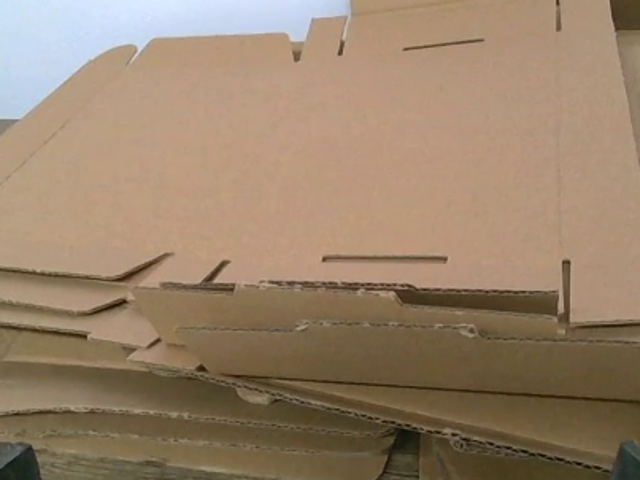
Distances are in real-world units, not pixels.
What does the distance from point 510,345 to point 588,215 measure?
10.6 centimetres

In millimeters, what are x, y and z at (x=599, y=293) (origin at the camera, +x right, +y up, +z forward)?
(90, -17, 200)

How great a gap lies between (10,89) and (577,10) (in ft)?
1.461

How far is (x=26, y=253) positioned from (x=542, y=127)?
0.807 feet

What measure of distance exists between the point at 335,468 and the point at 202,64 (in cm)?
30.7

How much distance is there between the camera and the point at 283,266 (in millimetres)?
252

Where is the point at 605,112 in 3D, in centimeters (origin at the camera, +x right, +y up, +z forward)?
(13.2, 5.9, 28.9)

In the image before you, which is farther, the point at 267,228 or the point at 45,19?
the point at 45,19

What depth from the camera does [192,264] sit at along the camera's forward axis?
26.1 cm

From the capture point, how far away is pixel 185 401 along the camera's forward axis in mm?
203

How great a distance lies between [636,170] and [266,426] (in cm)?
17.8

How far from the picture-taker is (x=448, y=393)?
17.0 centimetres

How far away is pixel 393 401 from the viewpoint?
6.71 inches

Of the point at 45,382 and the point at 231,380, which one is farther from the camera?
the point at 45,382

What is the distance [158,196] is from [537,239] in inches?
7.17

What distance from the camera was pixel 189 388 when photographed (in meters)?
0.214

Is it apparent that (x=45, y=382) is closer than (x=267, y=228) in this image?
Yes

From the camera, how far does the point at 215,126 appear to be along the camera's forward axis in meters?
0.359

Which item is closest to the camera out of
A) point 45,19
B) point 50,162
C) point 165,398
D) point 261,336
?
point 261,336

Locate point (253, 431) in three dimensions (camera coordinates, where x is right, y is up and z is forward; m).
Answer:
(-0.021, -0.061, 0.195)

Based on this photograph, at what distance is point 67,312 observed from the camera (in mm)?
241

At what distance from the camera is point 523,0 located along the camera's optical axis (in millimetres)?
380

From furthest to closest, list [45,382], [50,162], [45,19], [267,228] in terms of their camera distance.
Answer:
[45,19] > [50,162] > [267,228] > [45,382]
